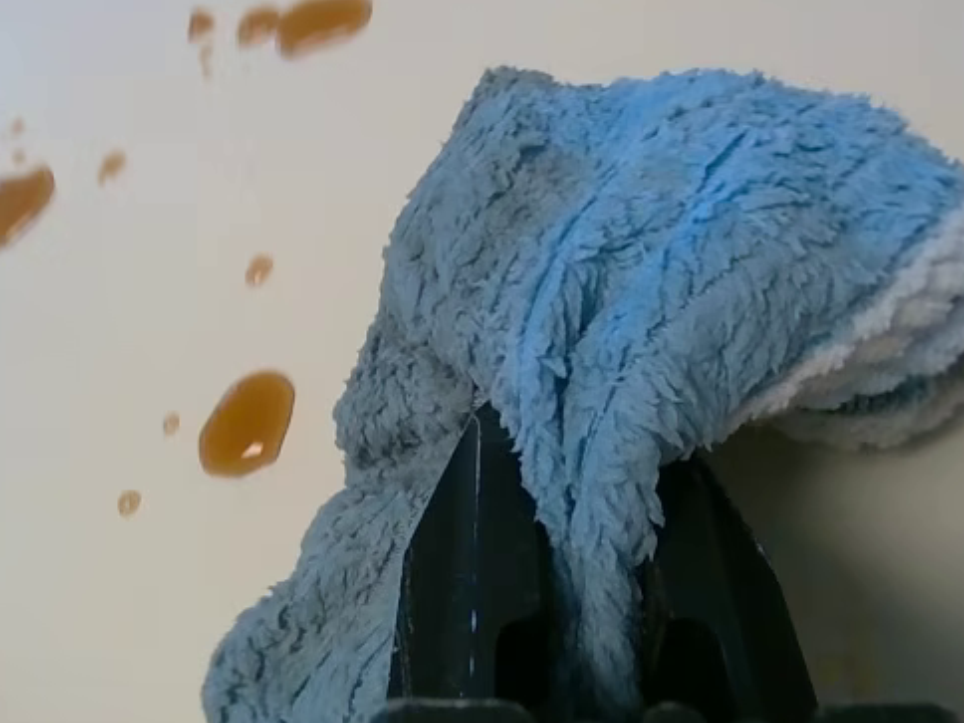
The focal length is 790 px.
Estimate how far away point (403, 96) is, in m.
0.214
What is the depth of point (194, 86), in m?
0.255
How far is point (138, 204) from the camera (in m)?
0.242
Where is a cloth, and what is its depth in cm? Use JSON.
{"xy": [660, 263], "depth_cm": 9.9}
